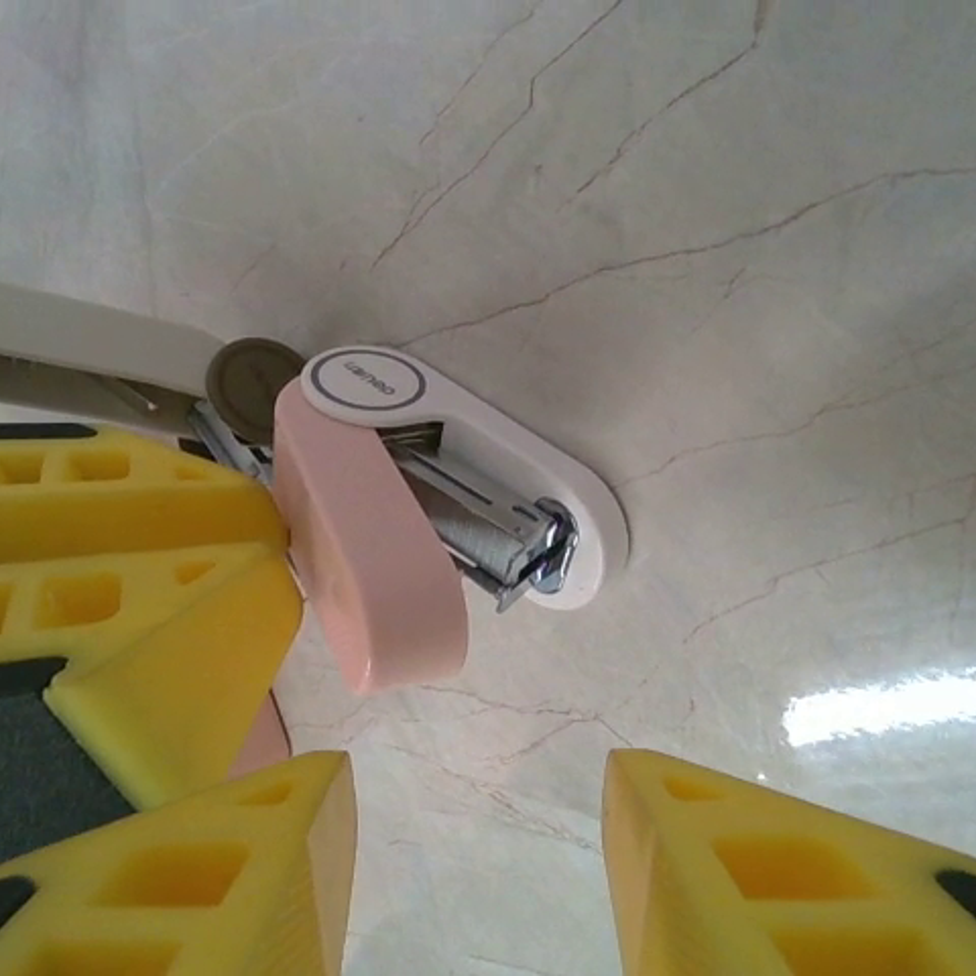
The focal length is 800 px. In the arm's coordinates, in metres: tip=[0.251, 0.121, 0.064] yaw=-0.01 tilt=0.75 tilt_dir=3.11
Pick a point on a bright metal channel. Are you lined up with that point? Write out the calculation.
Bright metal channel: pixel (503, 533)
Spot straight below the gripper: (707, 597)
Error right in the image ≈ -0.029 m
Error up in the image ≈ 0.008 m
Image right, in the arm's axes = (cos(yaw), sin(yaw)) = (cos(-0.01), sin(-0.01)) = (1.000, -0.010)
Image up, in the arm's axes = (-sin(yaw), cos(yaw)) = (0.010, 1.000)
Move = error right × image right + error up × image up = -0.029 × (1.000, -0.010) + 0.008 × (0.010, 1.000) = (-0.029, 0.008) m
New position = tip + move = (0.251, 0.121) + (-0.029, 0.008) = (0.222, 0.129) m
Length of the move = √((-0.029)² + 0.008²) = 0.030 m
Lined up (within 0.02 m)? 0.030 ≥ 0.02, so no
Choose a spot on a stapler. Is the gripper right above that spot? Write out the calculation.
Stapler: pixel (367, 560)
Spot straight below the gripper: (707, 597)
Error right in the image ≈ -0.030 m
Error up in the image ≈ 0.015 m
Image right, in the arm's axes = (cos(yaw), sin(yaw)) = (cos(-0.01), sin(-0.01)) = (1.000, -0.010)
Image up, in the arm's axes = (-sin(yaw), cos(yaw)) = (0.010, 1.000)
Move = error right × image right + error up × image up = -0.030 × (1.000, -0.010) + 0.015 × (0.010, 1.000) = (-0.030, 0.015) m
New position = tip + move = (0.251, 0.121) + (-0.030, 0.015) = (0.221, 0.136) m
Length of the move = √((-0.030)² + 0.015²) = 0.034 m
Lined up (within 0.02 m)? 0.034 ≥ 0.02, so no
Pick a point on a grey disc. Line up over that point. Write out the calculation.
Grey disc: pixel (251, 375)
Spot straight below the gripper: (707, 597)
Error right in the image ≈ -0.100 m
Error up in the image ≈ 0.021 m
Image right, in the arm's axes = (cos(yaw), sin(yaw)) = (cos(-0.01), sin(-0.01)) = (1.000, -0.010)
Image up, in the arm's axes = (-sin(yaw), cos(yaw)) = (0.010, 1.000)
Move = error right × image right + error up × image up = -0.100 × (1.000, -0.010) + 0.021 × (0.010, 1.000) = (-0.100, 0.022) m
New position = tip + move = (0.251, 0.121) + (-0.100, 0.022) = (0.151, 0.143) m
Length of the move = √((-0.100)² + 0.022²) = 0.102 m
Lined up to begin with (within 0.02 m)? 0.102 ≥ 0.02, so no
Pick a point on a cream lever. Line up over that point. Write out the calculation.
Cream lever: pixel (27, 336)
Spot straight below the gripper: (707, 597)
Error right in the image ≈ -0.115 m
Error up in the image ≈ 0.035 m
Image right, in the arm's axes = (cos(yaw), sin(yaw)) = (cos(-0.01), sin(-0.01)) = (1.000, -0.010)
Image up, in the arm's axes = (-sin(yaw), cos(yaw)) = (0.010, 1.000)
Move = error right × image right + error up × image up = -0.115 × (1.000, -0.010) + 0.035 × (0.010, 1.000) = (-0.115, 0.036) m
New position = tip + move = (0.251, 0.121) + (-0.115, 0.036) = (0.136, 0.157) m
Length of the move = √((-0.115)² + 0.036²) = 0.121 m
Lined up to begin with (within 0.02 m)? 0.121 ≥ 0.02, so no
